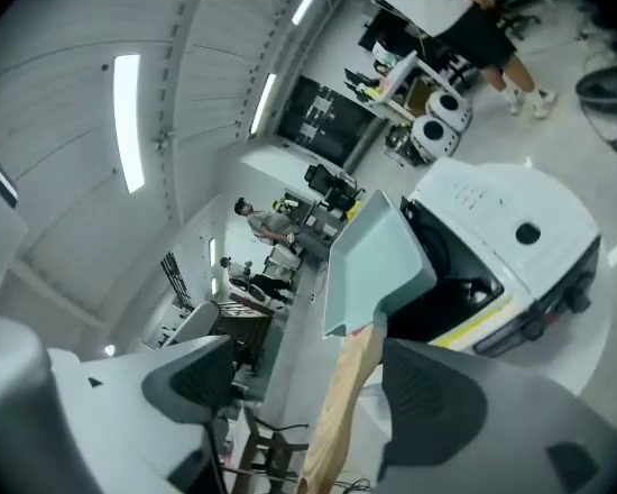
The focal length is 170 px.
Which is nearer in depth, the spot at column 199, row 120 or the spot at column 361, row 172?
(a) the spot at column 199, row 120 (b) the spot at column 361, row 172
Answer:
a
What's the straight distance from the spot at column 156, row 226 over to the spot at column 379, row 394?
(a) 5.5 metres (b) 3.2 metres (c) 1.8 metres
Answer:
b
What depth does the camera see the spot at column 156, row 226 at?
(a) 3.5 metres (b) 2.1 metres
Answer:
b
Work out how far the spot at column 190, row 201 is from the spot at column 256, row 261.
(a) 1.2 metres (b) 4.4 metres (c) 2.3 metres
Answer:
c
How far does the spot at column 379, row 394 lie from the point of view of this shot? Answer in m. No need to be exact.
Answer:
0.2 metres
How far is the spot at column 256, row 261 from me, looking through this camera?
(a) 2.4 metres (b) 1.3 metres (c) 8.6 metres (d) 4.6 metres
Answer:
d
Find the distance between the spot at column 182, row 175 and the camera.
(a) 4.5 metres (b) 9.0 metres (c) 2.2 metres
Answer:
c
